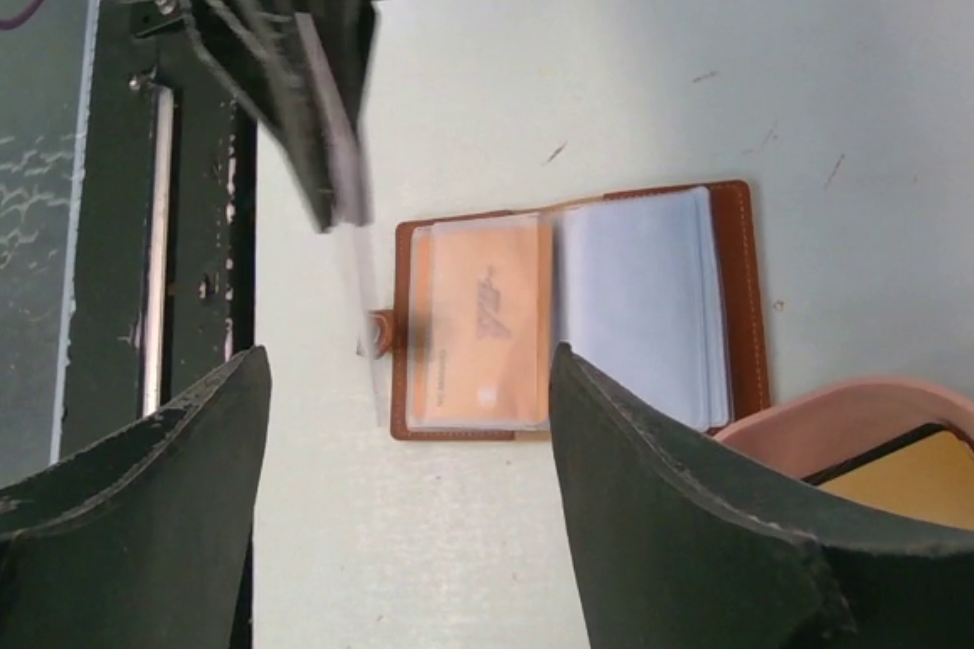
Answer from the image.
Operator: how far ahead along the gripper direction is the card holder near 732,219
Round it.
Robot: Approximately 5 inches.
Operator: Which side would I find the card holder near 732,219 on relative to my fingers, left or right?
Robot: Right.
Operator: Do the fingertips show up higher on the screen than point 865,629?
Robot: Yes.
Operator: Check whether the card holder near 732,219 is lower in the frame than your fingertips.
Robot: No.
